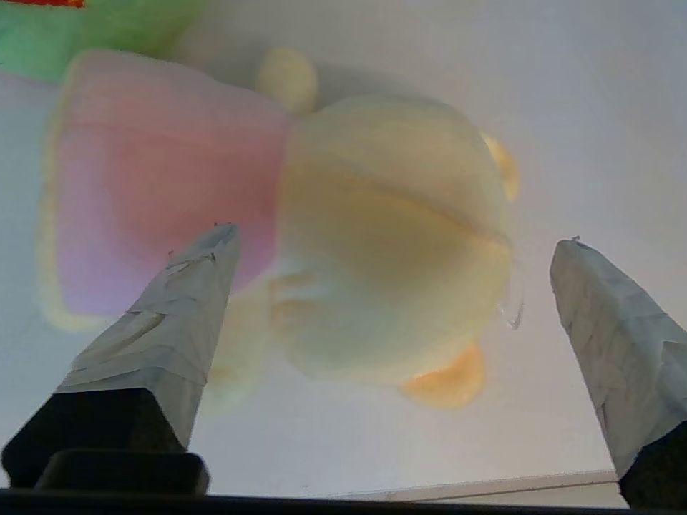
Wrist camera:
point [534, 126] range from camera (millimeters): 279
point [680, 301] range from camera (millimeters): 275
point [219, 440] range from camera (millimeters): 193
